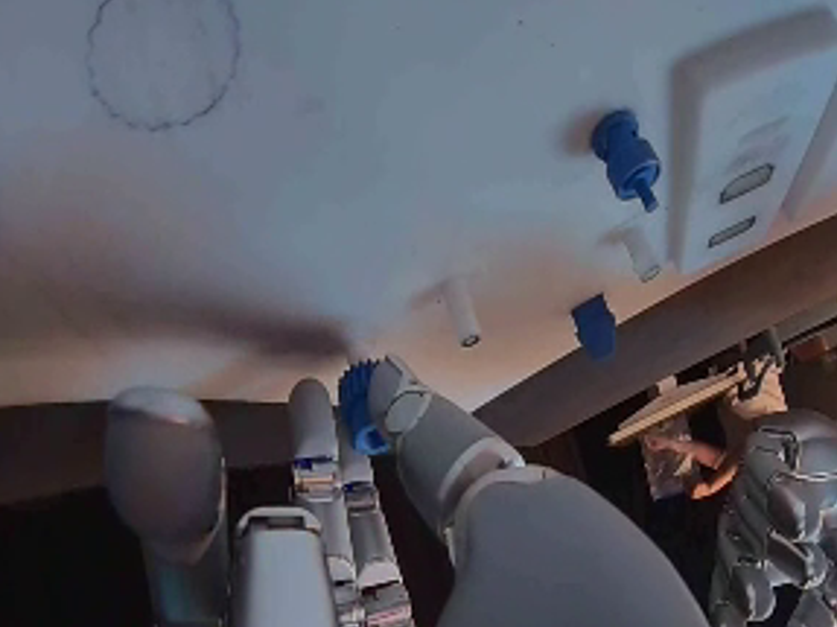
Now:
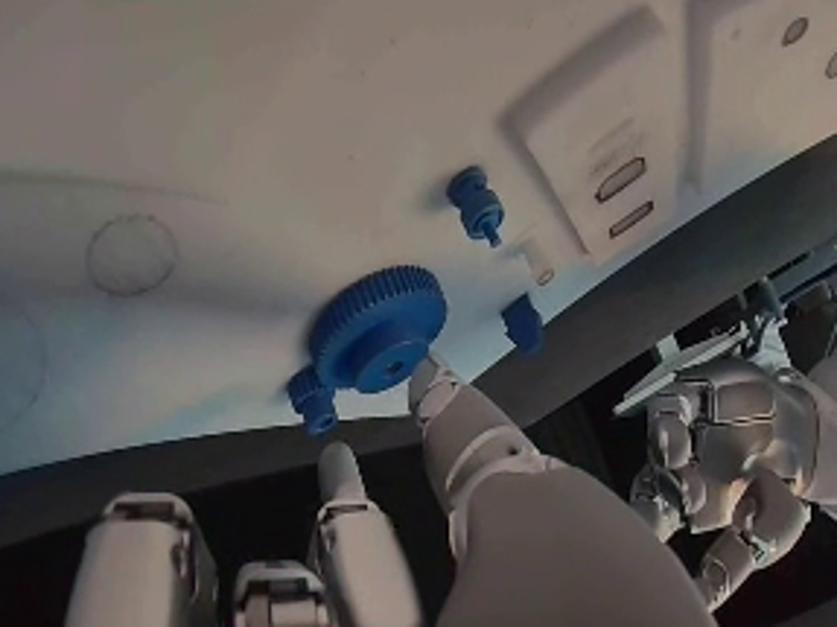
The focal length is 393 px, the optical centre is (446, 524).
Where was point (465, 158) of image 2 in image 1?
[624, 98]
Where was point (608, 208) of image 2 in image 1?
[722, 212]
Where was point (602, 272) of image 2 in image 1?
[676, 285]
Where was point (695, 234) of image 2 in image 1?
[758, 264]
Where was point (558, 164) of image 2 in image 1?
[710, 143]
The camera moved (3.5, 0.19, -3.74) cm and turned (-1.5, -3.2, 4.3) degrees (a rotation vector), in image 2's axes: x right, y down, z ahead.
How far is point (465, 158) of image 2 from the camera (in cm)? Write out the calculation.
Same point in image 1: (624, 98)
Lens distortion: too large to triangulate
Depth: about 10.0 cm
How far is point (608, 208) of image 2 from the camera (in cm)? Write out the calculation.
Same point in image 1: (722, 212)
Lens distortion: too large to triangulate
Depth: about 14.1 cm
